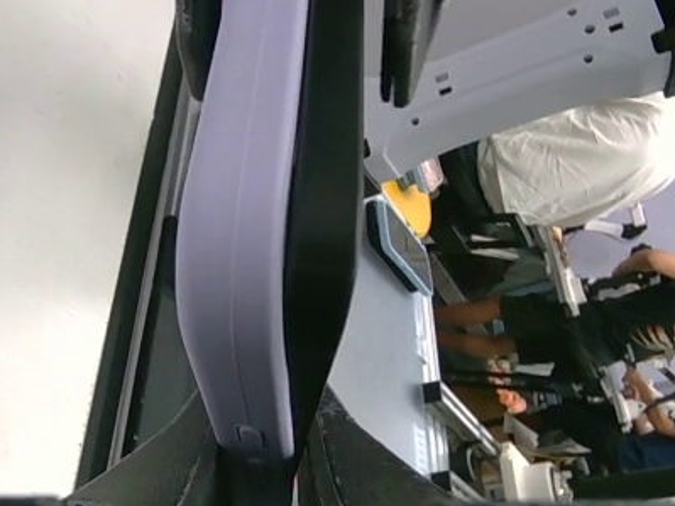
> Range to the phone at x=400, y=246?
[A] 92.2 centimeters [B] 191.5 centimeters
A
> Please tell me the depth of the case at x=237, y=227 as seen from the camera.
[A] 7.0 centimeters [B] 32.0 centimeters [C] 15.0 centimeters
A
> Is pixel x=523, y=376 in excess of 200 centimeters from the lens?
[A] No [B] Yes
B
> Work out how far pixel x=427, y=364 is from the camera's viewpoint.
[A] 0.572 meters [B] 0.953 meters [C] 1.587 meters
B
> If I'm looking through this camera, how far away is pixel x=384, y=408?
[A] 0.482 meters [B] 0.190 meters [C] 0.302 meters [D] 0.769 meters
D
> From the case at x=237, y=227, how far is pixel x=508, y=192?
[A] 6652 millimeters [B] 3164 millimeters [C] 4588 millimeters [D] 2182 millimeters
D
